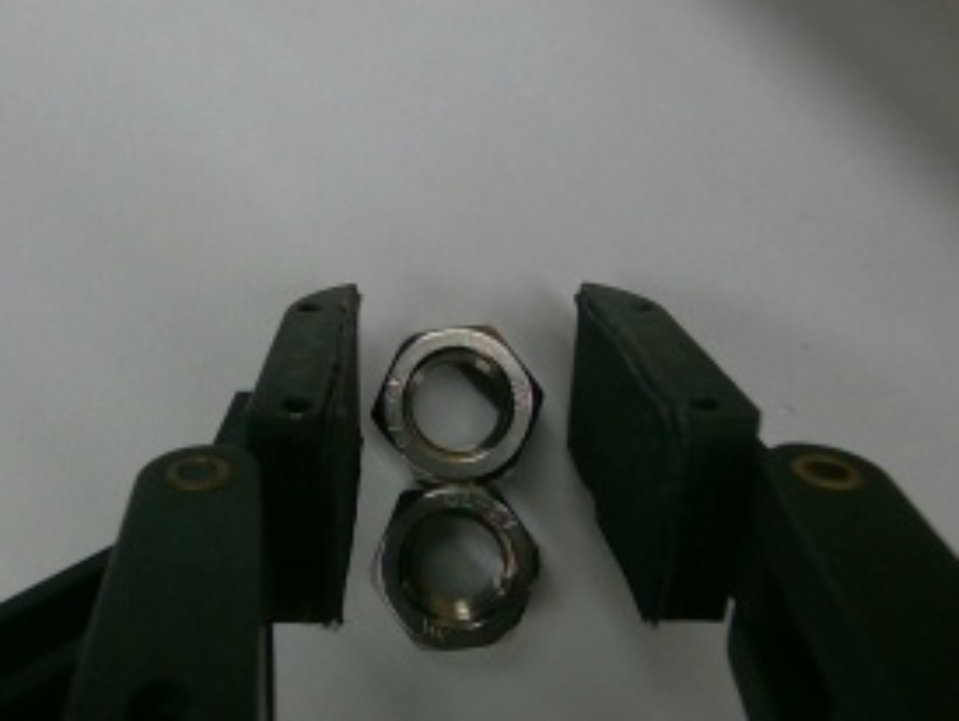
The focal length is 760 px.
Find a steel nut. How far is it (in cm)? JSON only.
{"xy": [470, 348], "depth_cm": 9.7}
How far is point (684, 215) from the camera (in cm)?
11.7
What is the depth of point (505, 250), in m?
0.118
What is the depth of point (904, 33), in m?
0.118
